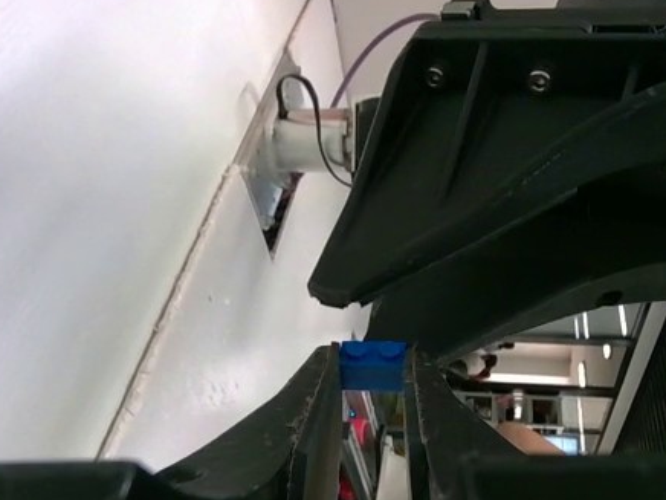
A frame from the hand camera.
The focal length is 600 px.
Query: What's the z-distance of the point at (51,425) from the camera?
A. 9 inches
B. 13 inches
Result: B
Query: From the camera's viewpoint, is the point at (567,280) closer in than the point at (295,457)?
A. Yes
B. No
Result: B
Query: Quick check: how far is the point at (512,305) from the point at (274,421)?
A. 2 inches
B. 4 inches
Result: B
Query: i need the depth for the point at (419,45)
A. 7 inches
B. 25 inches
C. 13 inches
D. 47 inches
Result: A
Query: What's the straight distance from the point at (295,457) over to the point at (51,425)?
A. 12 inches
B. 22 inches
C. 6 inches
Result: A
